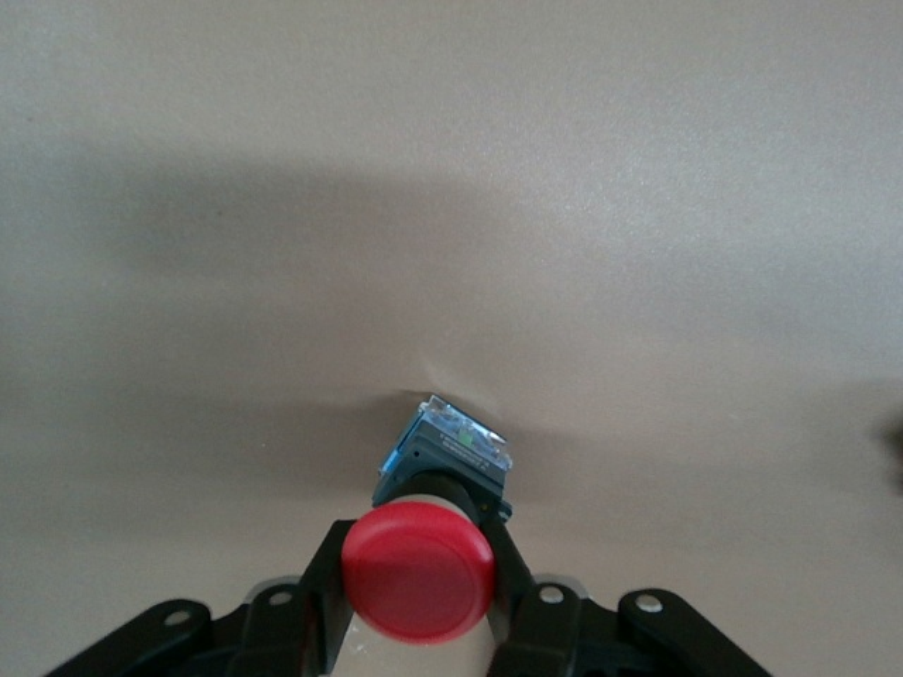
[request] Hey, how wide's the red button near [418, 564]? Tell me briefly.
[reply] For the red button near [418, 564], the width is 3.7 cm.
